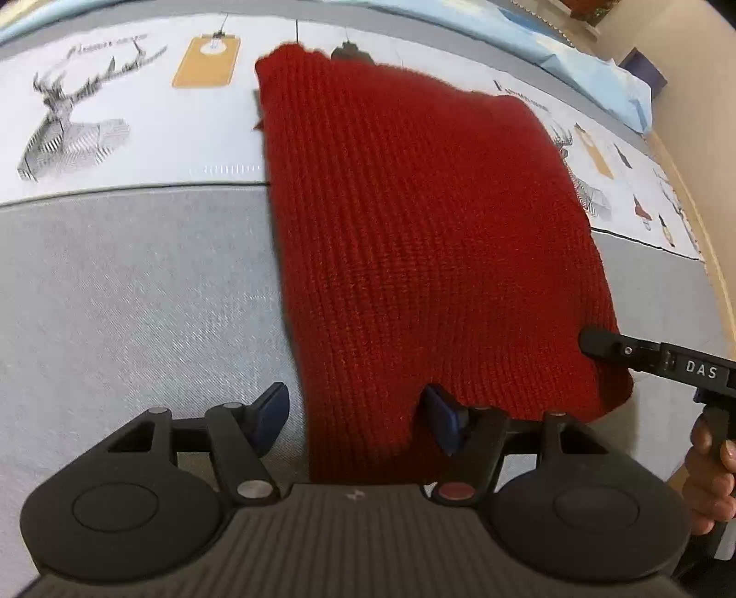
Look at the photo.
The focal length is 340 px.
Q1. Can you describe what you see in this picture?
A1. A folded red knit item lies on a grey surface with a white band printed with deer and tags, with black gripper fingers in front and a hand holding a black tool at the right.

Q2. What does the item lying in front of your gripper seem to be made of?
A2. It seems to be made of a ribbed knit fabric.

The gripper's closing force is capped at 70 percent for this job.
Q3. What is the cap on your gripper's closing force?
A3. 70 percent

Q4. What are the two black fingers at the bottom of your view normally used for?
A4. Gripping and holding objects

Q5. The surface at [204, 77] vs the red knit garment at [414, 221]: is the first one farther from the camera? Yes or no?
A5. Yes.

